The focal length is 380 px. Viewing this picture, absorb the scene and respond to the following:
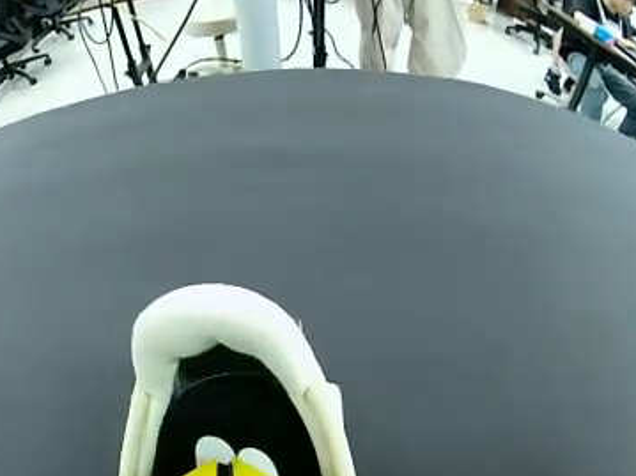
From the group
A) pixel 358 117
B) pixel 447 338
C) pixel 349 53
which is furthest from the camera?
pixel 349 53

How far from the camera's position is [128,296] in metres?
0.212

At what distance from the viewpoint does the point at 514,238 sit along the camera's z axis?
0.879 feet

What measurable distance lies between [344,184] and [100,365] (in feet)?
0.686

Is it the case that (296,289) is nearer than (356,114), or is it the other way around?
(296,289)

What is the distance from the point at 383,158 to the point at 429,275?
0.111 meters

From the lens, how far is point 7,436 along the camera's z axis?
0.475ft

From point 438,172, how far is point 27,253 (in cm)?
33.7

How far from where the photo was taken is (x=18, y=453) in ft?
0.459

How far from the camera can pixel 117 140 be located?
0.308 metres

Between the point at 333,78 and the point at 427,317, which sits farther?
the point at 333,78

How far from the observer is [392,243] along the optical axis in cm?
25.0

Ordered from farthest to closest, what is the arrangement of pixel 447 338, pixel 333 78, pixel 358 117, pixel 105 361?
pixel 333 78, pixel 358 117, pixel 447 338, pixel 105 361

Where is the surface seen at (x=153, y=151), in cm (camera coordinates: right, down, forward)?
(-13.7, -8.1, 29.8)

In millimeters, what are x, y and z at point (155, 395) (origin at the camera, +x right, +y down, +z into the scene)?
(-48, 47, 97)

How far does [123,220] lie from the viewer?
0.249m

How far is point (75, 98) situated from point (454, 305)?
2.397m

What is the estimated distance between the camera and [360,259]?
24.0cm

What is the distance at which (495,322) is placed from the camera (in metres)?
0.222

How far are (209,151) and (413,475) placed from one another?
274 millimetres

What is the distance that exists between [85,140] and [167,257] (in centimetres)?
18.9

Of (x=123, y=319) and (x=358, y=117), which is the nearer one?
(x=123, y=319)

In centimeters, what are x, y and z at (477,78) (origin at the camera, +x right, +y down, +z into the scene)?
(109.3, -108.2, 216.7)
